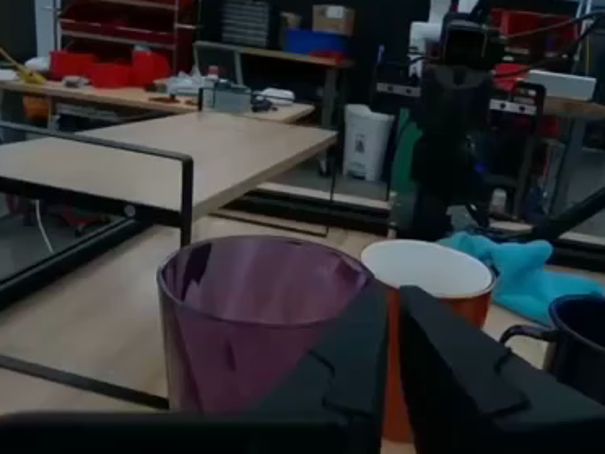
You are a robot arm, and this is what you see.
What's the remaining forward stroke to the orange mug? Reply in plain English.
23.4 cm in the pointing direction.
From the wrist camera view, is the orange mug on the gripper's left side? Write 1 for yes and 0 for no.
0
